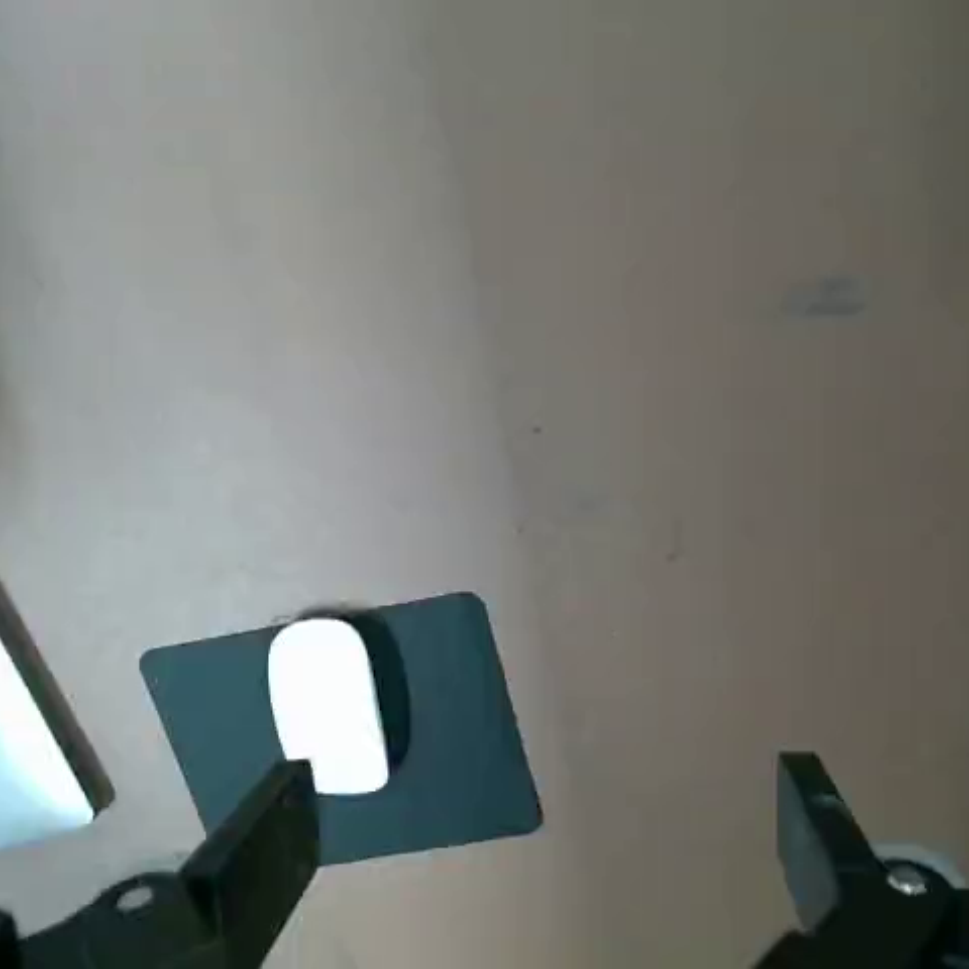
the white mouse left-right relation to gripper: left
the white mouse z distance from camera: 42.5 centimeters
